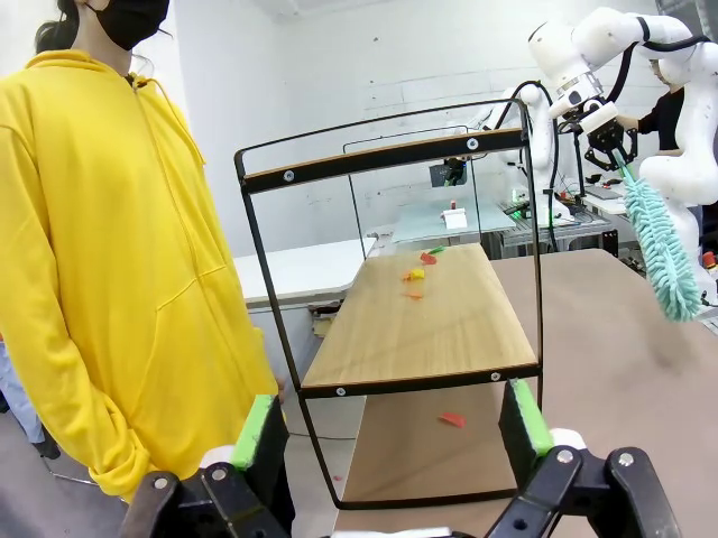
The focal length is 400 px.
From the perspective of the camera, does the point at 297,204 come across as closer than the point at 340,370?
No

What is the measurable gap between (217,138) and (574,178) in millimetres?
2269

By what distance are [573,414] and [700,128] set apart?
2.362 feet

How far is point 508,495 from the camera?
0.355m

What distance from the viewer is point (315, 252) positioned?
1.505m

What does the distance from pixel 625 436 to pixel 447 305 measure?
267mm

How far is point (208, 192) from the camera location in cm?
63.7

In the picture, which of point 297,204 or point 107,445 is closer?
point 107,445

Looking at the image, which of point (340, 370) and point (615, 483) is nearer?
point (615, 483)

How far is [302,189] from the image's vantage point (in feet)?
10.822

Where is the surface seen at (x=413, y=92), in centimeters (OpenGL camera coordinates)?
(38.6, 165.0, -309.7)

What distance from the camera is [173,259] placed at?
20.18 inches

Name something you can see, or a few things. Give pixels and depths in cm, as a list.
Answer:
- shelf [422, 326]: 40.1 cm

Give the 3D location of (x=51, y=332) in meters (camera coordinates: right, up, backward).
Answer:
(-0.348, -0.047, -0.350)

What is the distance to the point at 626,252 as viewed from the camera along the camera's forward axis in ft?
10.522

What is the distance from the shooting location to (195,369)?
519 millimetres

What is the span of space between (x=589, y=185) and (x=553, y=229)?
79.4 cm

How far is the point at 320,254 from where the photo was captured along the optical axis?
1.461 metres
